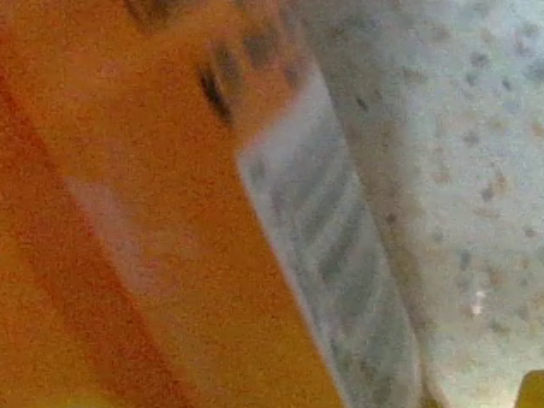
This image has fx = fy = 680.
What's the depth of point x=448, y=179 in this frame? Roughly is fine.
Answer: 4 in
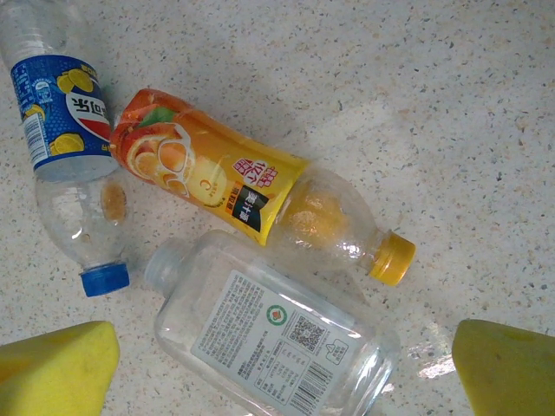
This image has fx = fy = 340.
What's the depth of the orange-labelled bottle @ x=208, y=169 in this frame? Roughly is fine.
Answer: 8 in
